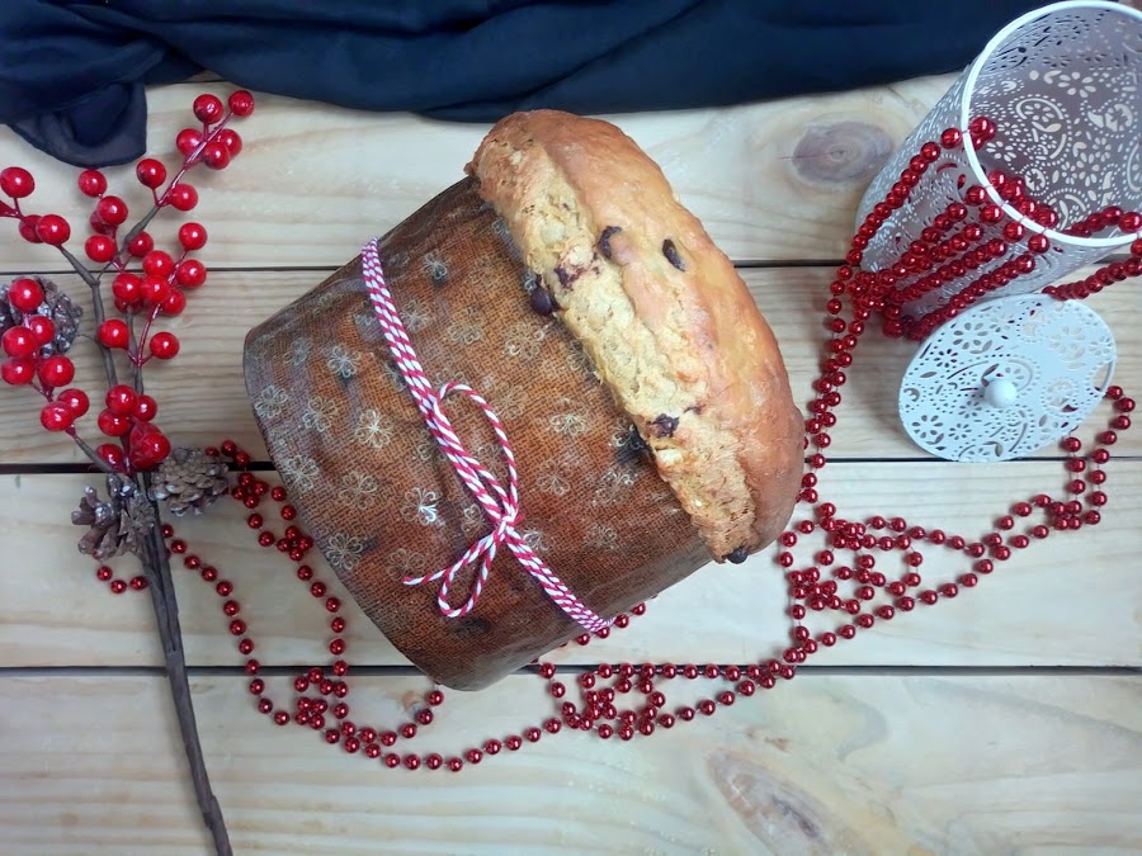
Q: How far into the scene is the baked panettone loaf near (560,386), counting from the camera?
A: around 35.7 cm
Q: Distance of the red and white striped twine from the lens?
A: around 35.8 cm
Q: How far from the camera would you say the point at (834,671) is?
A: around 48.2 cm
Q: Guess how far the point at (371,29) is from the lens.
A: around 47.4 cm
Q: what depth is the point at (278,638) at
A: around 48.3 cm
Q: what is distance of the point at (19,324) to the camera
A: around 44.7 cm
